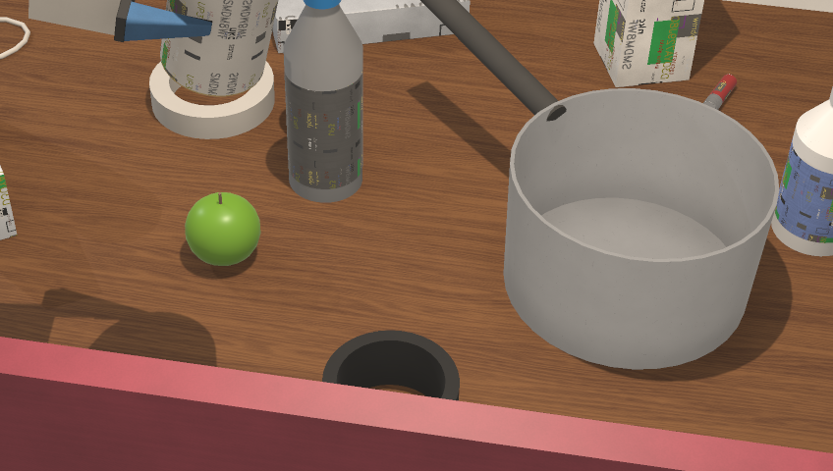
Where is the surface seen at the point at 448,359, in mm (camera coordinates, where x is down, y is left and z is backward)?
(88, -23, -1027)

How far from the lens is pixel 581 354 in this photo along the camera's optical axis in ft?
3.587

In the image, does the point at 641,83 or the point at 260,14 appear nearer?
the point at 260,14

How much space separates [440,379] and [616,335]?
0.450ft

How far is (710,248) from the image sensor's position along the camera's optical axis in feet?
3.884

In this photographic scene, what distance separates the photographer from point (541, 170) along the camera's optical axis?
117.2 cm

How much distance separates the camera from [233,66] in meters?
0.884

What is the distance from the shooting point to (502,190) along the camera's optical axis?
1236mm

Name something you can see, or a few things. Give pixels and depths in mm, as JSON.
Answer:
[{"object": "battery", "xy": [721, 91], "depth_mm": 1324}]

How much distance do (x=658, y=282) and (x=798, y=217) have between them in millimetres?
206

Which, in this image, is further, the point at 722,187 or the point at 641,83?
the point at 641,83

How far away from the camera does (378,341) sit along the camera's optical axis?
1.039 metres

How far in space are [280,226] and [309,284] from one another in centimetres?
7.3

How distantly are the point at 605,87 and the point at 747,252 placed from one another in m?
0.345

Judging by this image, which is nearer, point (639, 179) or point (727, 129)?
point (727, 129)

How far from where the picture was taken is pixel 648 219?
3.963ft

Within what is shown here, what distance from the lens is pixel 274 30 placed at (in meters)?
1.378

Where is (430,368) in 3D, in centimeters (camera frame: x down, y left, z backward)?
(9.5, -1.0, -104.1)
